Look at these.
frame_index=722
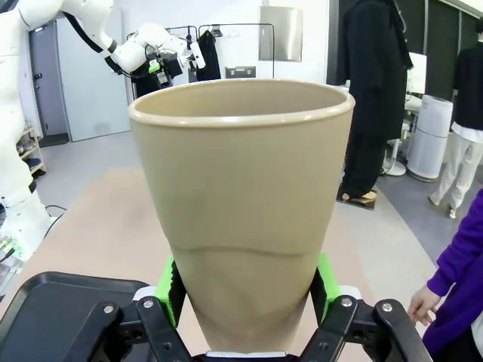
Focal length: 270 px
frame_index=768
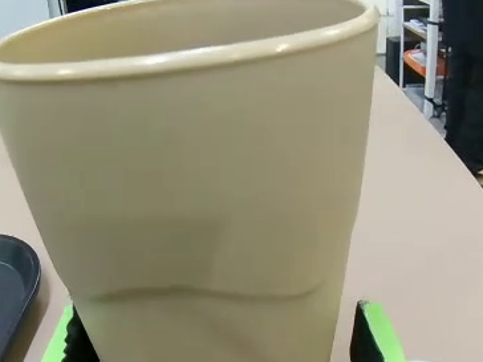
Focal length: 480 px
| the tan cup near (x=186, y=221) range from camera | 72 mm |
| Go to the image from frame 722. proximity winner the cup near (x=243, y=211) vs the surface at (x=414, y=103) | The cup near (x=243, y=211) |
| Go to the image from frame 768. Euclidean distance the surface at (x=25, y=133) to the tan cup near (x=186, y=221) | 28 mm |
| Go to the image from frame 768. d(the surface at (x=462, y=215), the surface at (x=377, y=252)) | 73 mm |
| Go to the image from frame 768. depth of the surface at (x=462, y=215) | 296 mm |
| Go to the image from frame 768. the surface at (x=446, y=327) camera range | 213 mm |
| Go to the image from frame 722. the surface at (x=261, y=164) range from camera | 64 mm |
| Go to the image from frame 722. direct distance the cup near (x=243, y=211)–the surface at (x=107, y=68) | 4142 mm |
